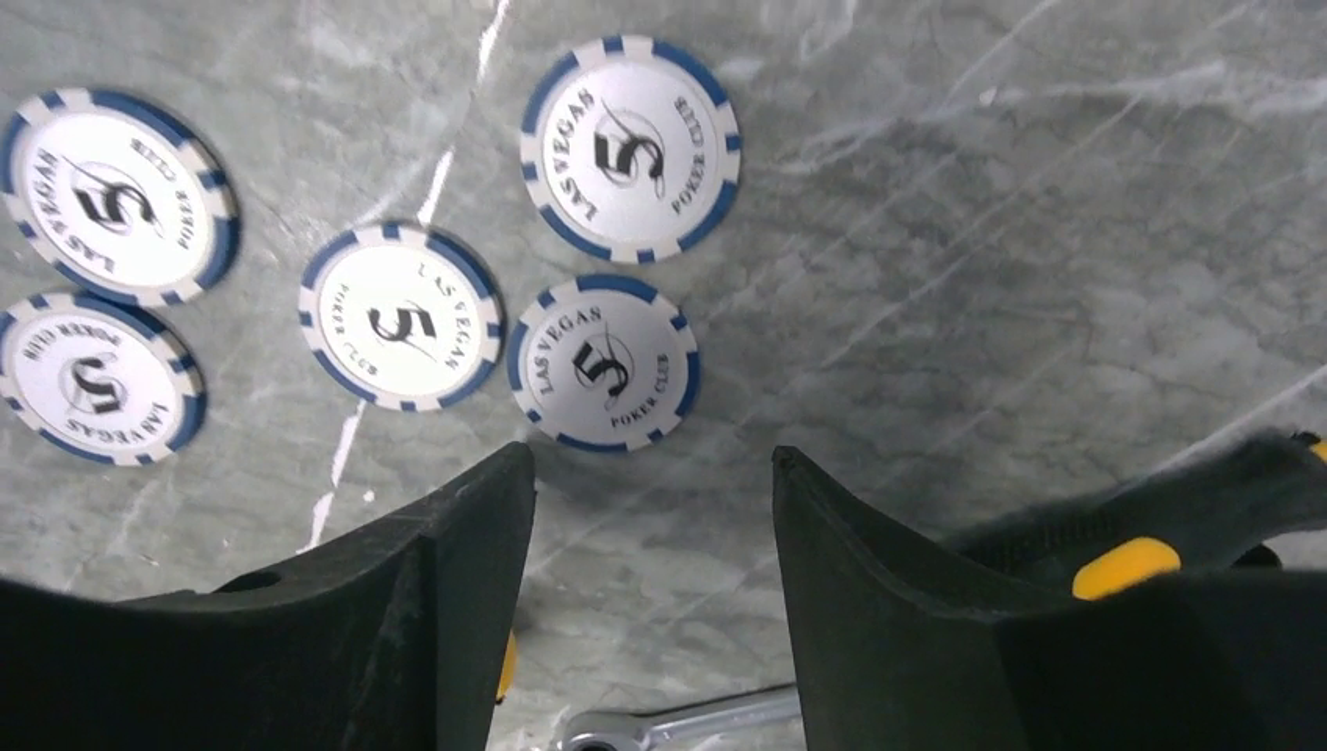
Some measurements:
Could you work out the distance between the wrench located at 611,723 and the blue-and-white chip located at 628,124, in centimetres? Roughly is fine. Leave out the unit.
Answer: 16
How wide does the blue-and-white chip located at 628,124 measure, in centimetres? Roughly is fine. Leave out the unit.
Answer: 4
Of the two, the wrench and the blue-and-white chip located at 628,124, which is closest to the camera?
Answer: blue-and-white chip
